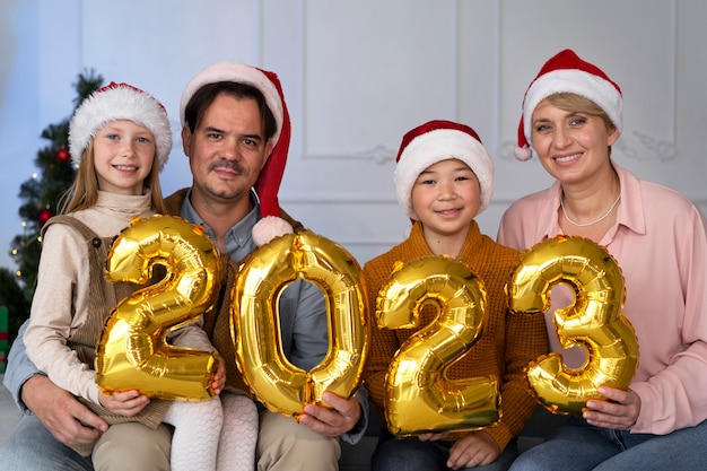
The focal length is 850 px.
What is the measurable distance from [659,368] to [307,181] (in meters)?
2.46

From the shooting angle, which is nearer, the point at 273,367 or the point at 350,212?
the point at 273,367

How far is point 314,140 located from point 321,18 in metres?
0.62

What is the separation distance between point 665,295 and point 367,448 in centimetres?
91

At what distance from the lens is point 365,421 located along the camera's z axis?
81.4 inches

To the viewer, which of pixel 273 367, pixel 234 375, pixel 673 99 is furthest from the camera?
pixel 673 99

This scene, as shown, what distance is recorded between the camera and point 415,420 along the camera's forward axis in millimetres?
1840

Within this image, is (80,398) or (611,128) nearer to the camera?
(80,398)

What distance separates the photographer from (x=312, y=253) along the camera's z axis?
184 cm

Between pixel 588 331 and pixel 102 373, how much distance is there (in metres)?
1.05

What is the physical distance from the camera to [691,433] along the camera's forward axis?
1990mm

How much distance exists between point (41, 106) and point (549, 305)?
335 cm

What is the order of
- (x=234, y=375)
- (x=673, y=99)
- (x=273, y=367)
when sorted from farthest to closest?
(x=673, y=99) > (x=234, y=375) > (x=273, y=367)

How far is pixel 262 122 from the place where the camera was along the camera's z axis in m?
2.46

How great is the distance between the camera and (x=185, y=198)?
98.4 inches

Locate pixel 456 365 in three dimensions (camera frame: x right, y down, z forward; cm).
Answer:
(26, 33, 216)

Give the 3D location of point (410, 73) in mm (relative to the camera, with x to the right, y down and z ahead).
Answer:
(287, -814, 4270)

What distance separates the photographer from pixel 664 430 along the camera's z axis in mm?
1965

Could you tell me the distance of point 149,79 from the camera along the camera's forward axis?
14.2 feet

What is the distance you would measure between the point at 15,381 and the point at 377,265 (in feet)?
3.12

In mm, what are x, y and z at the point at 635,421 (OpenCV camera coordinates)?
(638, 422, 1918)

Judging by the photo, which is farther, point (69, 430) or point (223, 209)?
point (223, 209)

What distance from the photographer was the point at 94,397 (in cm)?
188
